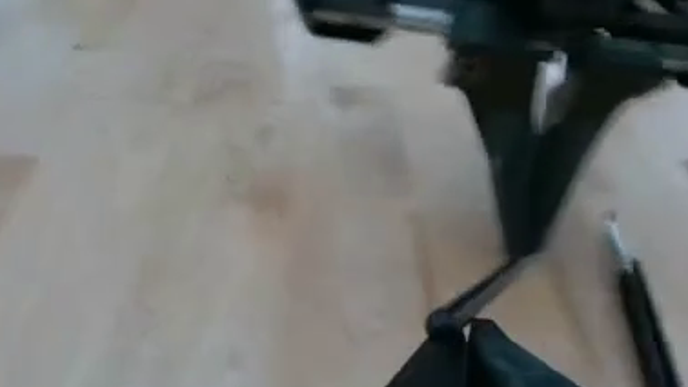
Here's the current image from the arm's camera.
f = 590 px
> Determine the distance from the surface at (607, 373) to the surface at (477, 351).
Approx. 10.9 centimetres.
> i need the depth for the surface at (401, 280)
Approx. 19.7 centimetres.
> Given the surface at (477, 351) and the surface at (168, 344), return the one closer to the camera.
The surface at (477, 351).
> Which is farther out, the surface at (607, 373) or the surface at (670, 220)?
The surface at (670, 220).
> Give the 3D distance separating the surface at (559, 33) and the surface at (168, 344).
Approx. 15.6 centimetres.
> i need the depth for the surface at (281, 117)
Approx. 27.1 centimetres.
> In three-dimensional space, how far apart are the surface at (281, 117) and the surface at (401, 280)?
Approx. 10.7 centimetres.
